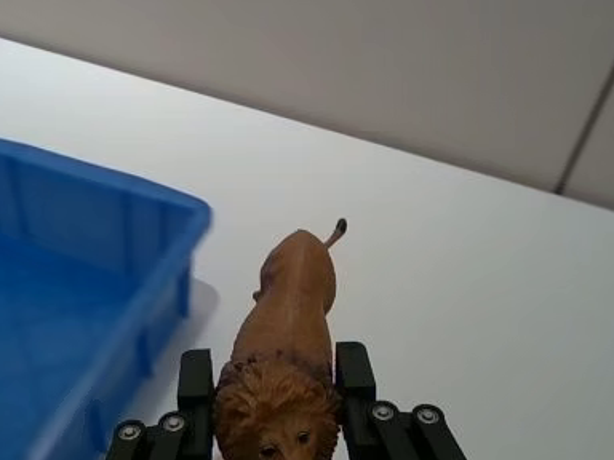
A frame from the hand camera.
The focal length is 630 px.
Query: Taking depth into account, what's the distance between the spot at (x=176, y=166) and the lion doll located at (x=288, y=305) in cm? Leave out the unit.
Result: 34.5
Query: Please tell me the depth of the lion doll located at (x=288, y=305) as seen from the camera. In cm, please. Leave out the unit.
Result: 17.2
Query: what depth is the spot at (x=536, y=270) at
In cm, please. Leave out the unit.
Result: 45.6
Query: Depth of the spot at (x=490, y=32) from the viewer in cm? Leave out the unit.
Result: 47.6
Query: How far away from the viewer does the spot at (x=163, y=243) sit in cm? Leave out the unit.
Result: 36.3
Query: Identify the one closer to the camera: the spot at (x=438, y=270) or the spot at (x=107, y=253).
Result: spot at (x=107, y=253)
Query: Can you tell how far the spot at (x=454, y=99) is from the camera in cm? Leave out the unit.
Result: 51.7
